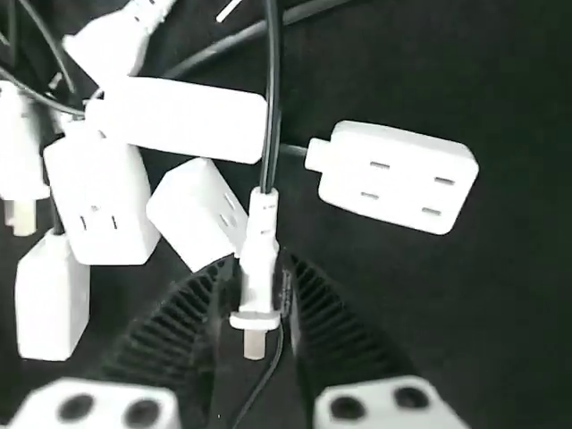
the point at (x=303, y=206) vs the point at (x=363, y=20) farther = The point at (x=303, y=206).
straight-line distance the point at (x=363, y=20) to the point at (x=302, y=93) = 3.0 cm.
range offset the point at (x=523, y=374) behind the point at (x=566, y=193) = 5.3 cm.
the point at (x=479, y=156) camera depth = 15.5 cm.
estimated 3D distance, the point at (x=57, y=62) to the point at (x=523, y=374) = 25.8 cm.
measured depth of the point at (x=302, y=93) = 14.6 cm.
